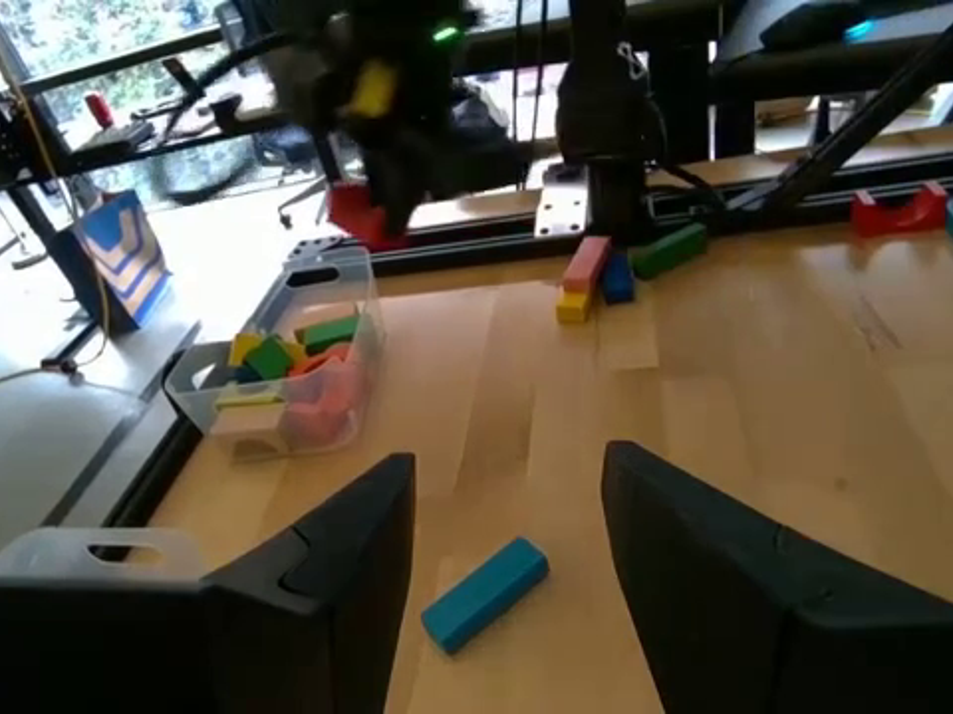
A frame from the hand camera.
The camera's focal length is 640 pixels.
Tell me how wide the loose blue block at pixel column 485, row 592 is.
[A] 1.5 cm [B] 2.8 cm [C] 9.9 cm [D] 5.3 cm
B
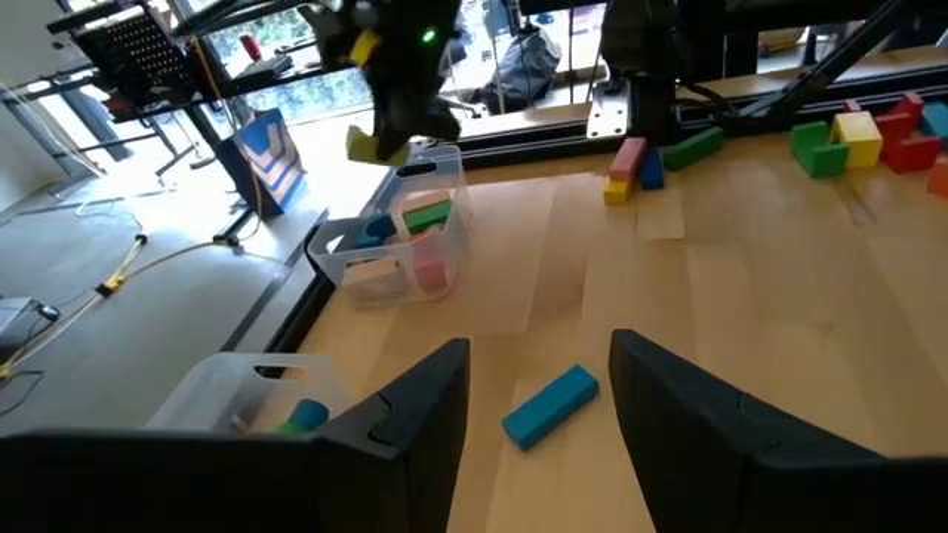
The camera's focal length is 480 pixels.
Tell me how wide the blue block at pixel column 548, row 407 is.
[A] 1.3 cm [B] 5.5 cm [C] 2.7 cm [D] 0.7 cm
C
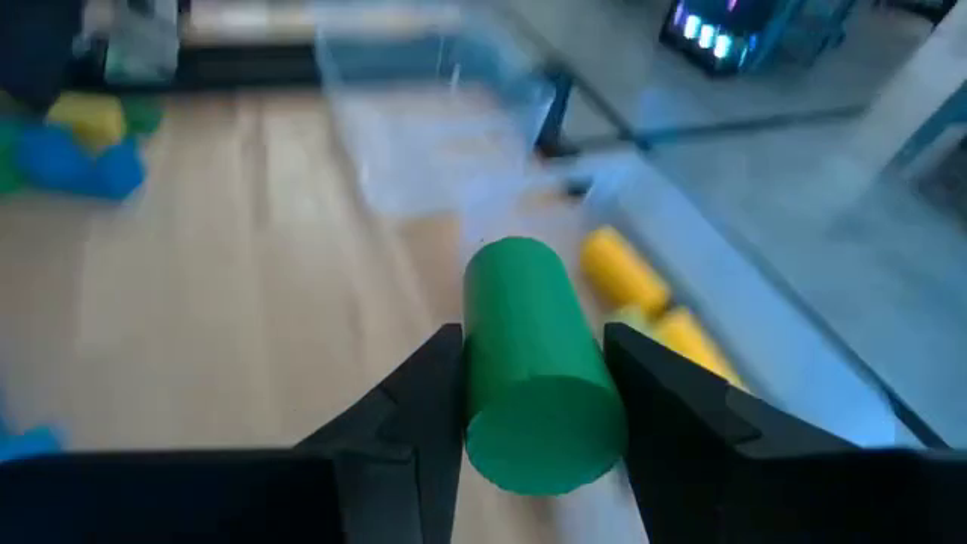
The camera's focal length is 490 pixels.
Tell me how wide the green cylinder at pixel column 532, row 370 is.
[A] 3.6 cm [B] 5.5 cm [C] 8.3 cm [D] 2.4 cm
D
